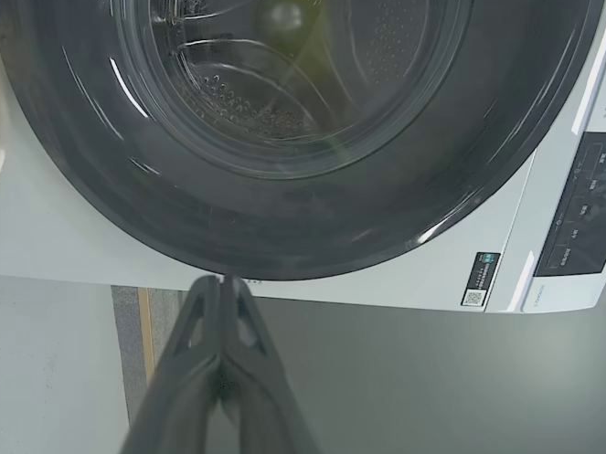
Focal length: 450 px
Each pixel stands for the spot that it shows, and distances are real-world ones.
Distance (the spot at (104, 382), the spot at (446, 222)) = 128.2 cm
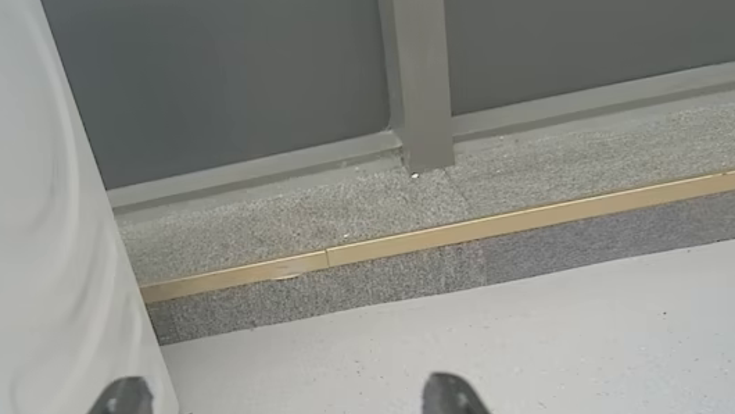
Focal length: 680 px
Distance (the spot at (38, 118), the spot at (355, 309)) = 61.8 cm
